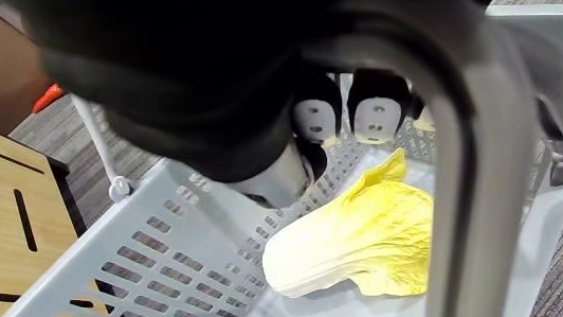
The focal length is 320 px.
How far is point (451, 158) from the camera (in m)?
0.06
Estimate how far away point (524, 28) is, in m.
0.07
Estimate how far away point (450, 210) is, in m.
0.07
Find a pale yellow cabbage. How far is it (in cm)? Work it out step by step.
Position in the image: (357, 246)
Endpoints: (327, 202), (386, 295)
Size in the image = sqrt((386 - 327)^2 + (295 - 202)^2) = 110 px
True size: about 10.2 cm
Depth = focal length * true size / size in the image = 320 * 10.2 / 110 = 29.7 cm
